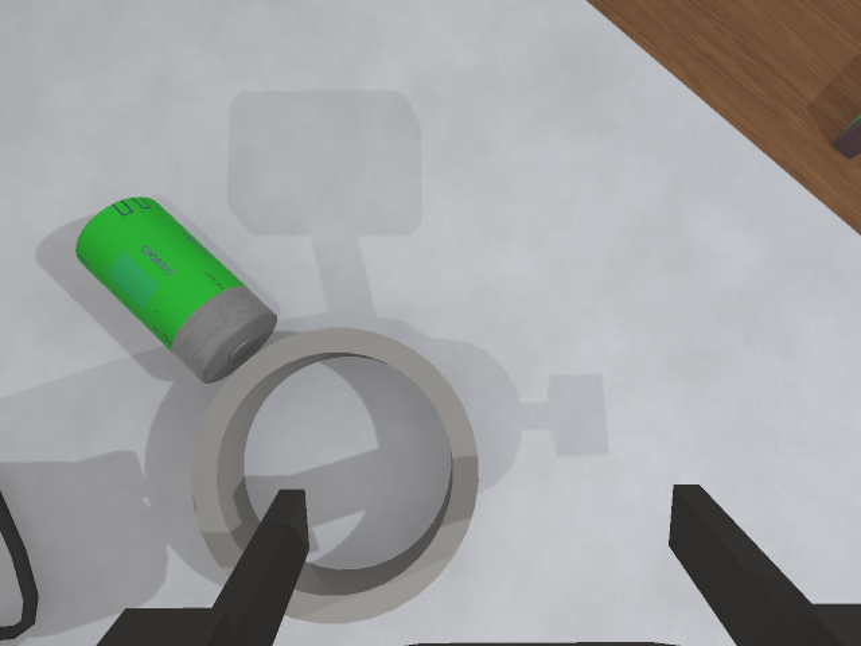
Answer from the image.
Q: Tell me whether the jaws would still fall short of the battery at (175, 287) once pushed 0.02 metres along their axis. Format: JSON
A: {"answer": true}
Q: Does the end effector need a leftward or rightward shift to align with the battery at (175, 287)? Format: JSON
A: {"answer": "left"}
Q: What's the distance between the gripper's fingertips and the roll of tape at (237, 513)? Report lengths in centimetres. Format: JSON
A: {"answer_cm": 9.5}
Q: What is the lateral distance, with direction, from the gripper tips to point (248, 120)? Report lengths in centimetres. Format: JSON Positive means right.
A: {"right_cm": -8.8}
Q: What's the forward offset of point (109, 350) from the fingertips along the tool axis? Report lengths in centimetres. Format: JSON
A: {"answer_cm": 7.4}
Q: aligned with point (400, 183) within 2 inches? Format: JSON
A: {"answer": false}
